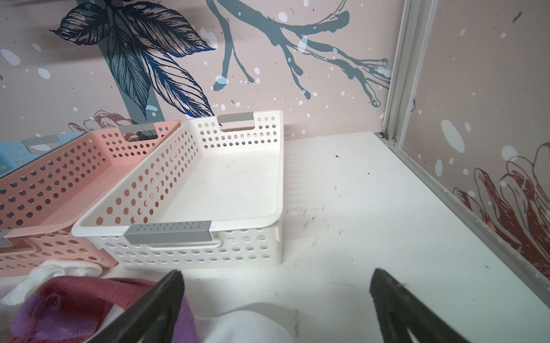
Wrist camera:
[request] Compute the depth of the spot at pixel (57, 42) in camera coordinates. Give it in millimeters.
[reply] Approximately 420 millimeters.
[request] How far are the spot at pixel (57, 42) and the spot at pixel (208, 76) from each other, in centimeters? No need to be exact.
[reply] Approximately 32 centimeters.
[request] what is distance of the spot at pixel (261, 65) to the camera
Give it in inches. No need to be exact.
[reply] Approximately 18 inches.
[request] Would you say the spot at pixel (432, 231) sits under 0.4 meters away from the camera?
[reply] Yep.
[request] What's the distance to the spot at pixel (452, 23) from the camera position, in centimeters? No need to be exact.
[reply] Approximately 31 centimeters.
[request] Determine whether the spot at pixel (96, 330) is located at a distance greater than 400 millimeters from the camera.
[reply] Nope.
